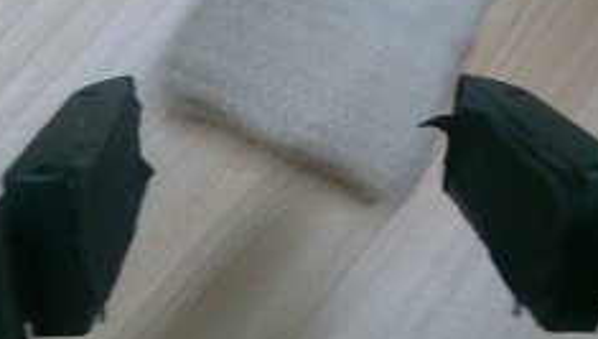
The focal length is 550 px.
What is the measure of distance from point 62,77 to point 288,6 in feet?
0.230

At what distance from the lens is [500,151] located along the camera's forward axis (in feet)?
0.295

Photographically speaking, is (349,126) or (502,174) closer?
(502,174)

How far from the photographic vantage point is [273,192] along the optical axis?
0.158 meters

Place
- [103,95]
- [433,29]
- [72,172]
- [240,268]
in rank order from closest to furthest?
[72,172] < [103,95] < [240,268] < [433,29]

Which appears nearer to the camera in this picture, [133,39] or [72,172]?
[72,172]

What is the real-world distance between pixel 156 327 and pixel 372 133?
0.262 feet

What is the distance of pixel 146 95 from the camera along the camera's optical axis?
0.158 metres

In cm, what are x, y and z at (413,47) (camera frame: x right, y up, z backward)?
(3.5, 3.8, -17.3)

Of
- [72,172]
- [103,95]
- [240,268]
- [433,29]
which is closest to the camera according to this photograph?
[72,172]

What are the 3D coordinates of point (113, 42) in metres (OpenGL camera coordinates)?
(-0.056, 0.038, -0.160)

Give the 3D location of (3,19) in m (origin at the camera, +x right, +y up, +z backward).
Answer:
(-0.088, 0.045, -0.155)

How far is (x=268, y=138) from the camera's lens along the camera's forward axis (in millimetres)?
154

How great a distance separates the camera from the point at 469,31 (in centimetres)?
18.5

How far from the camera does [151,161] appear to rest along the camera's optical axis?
153mm

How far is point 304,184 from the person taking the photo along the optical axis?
160 mm

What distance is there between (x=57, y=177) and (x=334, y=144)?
0.097m

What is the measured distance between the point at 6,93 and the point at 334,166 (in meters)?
0.096

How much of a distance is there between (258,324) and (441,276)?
0.175 feet

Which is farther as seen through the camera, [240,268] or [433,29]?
[433,29]

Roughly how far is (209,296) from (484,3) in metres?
0.132

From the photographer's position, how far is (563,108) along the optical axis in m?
0.184

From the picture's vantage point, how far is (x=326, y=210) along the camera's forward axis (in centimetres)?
16.0
